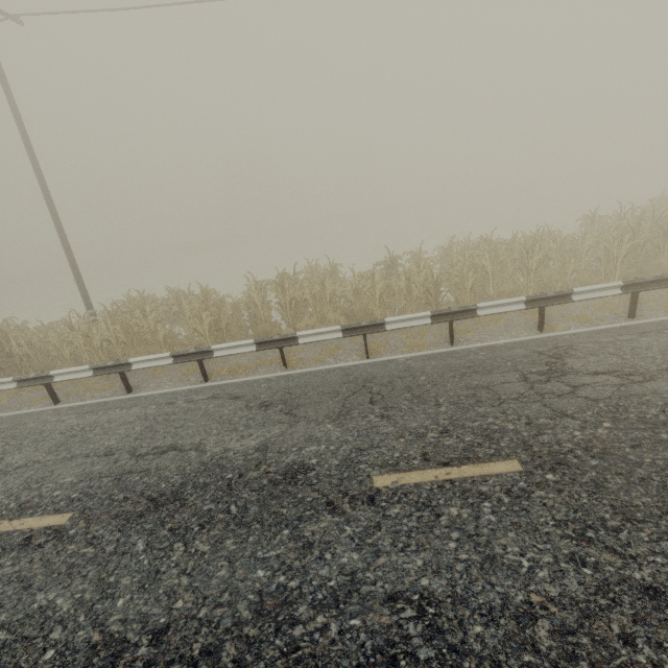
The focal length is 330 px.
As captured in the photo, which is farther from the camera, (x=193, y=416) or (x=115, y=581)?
(x=193, y=416)

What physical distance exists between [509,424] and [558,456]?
0.75 meters

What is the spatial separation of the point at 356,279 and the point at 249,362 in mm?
4187

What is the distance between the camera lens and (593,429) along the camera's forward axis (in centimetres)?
435

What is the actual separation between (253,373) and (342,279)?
5.30 meters

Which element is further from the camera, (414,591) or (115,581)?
(115,581)

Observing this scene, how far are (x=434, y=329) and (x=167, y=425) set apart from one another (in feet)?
22.0

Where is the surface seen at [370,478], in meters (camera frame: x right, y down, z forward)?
(0.45, 1.82, 4.21)

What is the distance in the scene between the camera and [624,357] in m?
5.82

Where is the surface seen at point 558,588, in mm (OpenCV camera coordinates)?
(1885, 2130, 2799)

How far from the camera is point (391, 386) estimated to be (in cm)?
624

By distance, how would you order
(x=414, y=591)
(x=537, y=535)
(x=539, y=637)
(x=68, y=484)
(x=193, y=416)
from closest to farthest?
(x=539, y=637) → (x=414, y=591) → (x=537, y=535) → (x=68, y=484) → (x=193, y=416)

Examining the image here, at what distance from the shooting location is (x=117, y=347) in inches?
414

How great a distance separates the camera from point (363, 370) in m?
7.14

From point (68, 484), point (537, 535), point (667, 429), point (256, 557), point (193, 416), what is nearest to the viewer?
point (537, 535)

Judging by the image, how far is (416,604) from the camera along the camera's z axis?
2.86 meters

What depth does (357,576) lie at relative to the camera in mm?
3156

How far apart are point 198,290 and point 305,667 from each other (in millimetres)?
24475

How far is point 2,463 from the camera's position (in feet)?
19.6

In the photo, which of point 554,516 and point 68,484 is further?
point 68,484

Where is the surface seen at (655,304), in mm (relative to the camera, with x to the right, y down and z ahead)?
(7833, -724, 8125)
